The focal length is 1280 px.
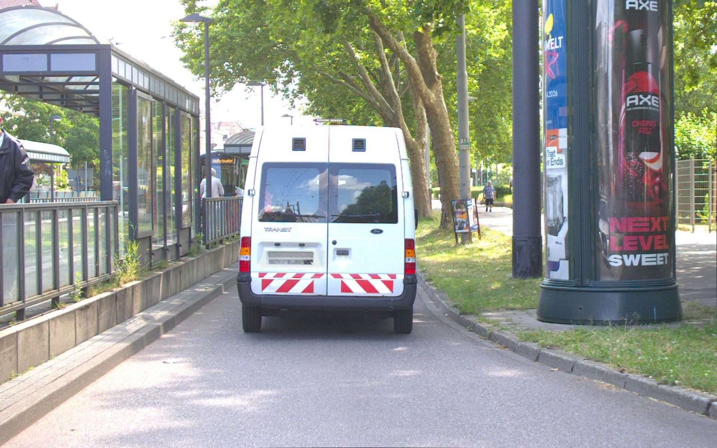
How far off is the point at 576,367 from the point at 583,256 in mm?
3322

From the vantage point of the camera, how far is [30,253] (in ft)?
34.1

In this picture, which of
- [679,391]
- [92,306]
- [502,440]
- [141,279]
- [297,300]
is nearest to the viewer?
[502,440]

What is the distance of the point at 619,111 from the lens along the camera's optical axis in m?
14.1

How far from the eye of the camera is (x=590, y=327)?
14014 millimetres

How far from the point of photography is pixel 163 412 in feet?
30.0

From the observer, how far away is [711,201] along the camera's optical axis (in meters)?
42.0

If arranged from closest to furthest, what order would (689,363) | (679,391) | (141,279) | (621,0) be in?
1. (679,391)
2. (689,363)
3. (621,0)
4. (141,279)

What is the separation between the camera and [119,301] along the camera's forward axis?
43.8 feet

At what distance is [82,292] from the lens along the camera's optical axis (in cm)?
1221

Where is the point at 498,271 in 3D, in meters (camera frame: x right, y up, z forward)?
(2.72, -0.99, 24.41)

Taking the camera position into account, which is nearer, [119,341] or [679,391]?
[679,391]

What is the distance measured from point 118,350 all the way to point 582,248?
5.41m

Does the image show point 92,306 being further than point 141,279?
No

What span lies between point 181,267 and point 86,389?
842cm

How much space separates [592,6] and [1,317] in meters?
7.58

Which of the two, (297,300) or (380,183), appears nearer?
(297,300)

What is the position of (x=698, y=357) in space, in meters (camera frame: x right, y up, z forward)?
(2.98, -1.19, 11.12)

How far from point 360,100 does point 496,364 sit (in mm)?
62544

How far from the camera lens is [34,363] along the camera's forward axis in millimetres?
10002

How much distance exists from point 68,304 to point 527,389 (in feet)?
14.3

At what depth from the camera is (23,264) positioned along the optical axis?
1036 cm

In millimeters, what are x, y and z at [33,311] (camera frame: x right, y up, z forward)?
(-2642, -746, 10490)
